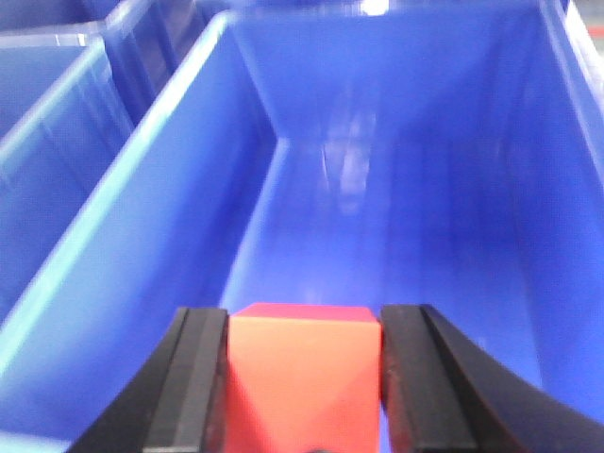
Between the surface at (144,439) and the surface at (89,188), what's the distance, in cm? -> 48.2 cm
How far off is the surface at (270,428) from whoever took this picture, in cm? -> 10.3 cm
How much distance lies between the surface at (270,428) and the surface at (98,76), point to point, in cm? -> 50.7 cm
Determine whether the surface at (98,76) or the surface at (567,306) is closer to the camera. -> the surface at (567,306)
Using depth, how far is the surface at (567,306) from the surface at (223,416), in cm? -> 32.1 cm
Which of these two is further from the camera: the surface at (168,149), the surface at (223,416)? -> the surface at (168,149)
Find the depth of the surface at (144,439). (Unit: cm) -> 6.9 cm
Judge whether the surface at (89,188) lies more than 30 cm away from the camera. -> yes
